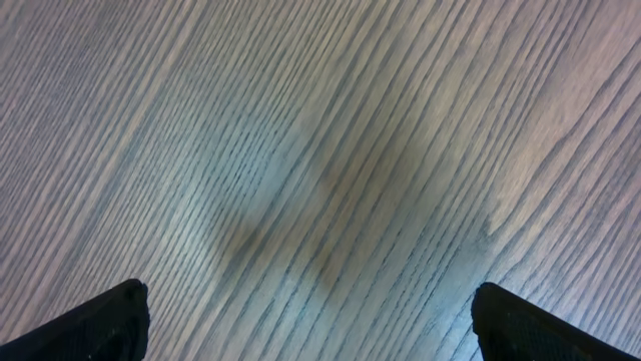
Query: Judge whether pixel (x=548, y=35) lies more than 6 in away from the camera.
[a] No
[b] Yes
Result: [b] Yes
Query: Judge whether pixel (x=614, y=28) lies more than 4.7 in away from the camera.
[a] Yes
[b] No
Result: [a] Yes
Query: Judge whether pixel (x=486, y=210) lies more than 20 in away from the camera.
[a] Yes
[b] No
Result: [b] No
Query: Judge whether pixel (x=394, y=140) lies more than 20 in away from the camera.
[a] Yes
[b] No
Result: [b] No
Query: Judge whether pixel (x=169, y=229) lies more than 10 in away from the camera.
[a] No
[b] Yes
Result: [a] No
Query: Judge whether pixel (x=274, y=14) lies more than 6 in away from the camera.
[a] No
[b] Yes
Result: [b] Yes
